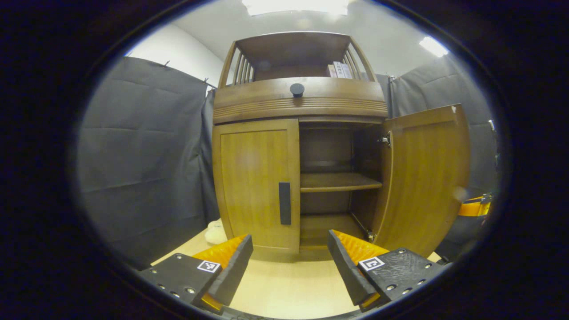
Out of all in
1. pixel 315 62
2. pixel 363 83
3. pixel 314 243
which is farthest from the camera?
pixel 315 62

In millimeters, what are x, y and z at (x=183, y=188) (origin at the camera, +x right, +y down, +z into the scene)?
(-818, 245, 933)

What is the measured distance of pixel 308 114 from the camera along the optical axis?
0.380m

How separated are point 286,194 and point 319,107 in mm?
294

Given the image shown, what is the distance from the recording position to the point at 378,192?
0.406m

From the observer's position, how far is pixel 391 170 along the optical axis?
0.334 meters

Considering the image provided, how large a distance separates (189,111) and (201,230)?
4.075ft

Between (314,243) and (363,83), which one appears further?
(314,243)

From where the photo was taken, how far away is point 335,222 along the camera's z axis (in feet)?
2.025

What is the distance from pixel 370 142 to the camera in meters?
0.474

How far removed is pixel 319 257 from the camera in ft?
1.525

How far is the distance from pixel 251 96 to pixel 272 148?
0.649ft

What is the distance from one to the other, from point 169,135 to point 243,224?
3.220 ft

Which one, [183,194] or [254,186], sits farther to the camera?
[183,194]

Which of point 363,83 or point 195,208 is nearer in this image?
point 363,83

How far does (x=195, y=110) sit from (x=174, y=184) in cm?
80.9

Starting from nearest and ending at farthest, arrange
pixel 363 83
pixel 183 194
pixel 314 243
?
pixel 363 83, pixel 314 243, pixel 183 194

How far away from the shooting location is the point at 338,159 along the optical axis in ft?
2.429

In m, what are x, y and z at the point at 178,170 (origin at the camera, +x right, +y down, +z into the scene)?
(-0.843, 0.083, 0.907)

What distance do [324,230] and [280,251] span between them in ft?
0.753

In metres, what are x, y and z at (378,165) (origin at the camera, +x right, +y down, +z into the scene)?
(0.329, 0.013, 0.420)

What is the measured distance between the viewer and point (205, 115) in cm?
116.5

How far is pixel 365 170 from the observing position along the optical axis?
0.536 m
